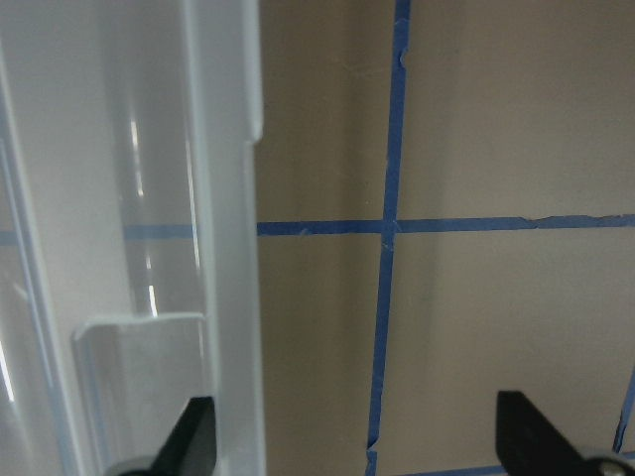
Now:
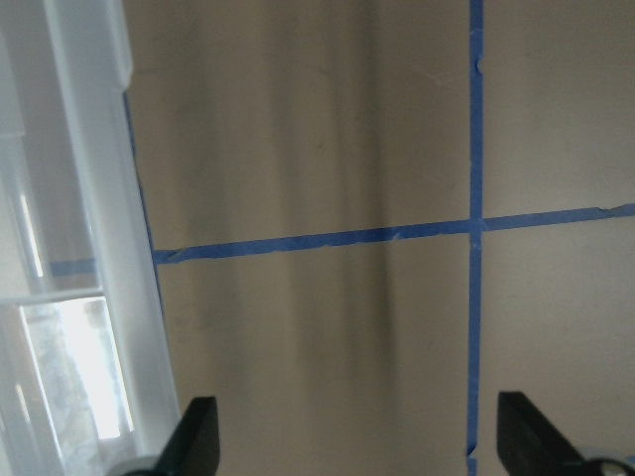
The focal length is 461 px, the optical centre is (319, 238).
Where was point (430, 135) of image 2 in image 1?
[344, 129]
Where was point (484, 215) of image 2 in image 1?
[398, 217]
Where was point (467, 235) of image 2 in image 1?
[379, 235]
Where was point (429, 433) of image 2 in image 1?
[330, 424]
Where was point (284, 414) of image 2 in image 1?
[182, 395]
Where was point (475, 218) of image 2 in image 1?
[389, 219]
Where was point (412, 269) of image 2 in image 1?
[319, 265]
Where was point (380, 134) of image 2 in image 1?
[291, 124]
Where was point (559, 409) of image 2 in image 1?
[464, 411]
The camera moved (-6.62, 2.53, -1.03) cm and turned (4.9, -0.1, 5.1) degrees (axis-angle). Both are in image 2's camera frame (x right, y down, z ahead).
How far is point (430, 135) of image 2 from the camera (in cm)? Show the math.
Same point in image 1: (344, 129)
Lens distortion: small
With the camera's turn undone = (344, 129) rotated by (-4.9, 0.1, -5.1) degrees = (336, 168)
Shift in x = 336 − 430 = -94 px
Pixels from centre = 336 − 319 = 17 px
Depth = (focal length × move right − pixels from centre × move ahead) ÷ shift = (461 × (-6.62) − 17 × (-1.03)) ÷ (-94) = (-3051.82 − (-17.51)) ÷ (-94) = -3034.31 ÷ (-94) = 32.3 cm
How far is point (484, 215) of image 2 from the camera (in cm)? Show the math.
Same point in image 1: (398, 217)
Lens distortion: small
With the camera's turn undone = (398, 217) rotated by (-4.9, 0.1, -5.1) degrees = (398, 249)
Shift in x = 398 − 484 = -86 px
Pixels from centre = 398 − 319 = 79 px
Depth = (focal length × move right − pixels from centre × move ahead) ÷ shift = (461 × (-6.62) − 79 × (-1.03)) ÷ (-86) = (-3051.82 − (-81.37)) ÷ (-86) = -2970.45 ÷ (-86) = 34.5 cm
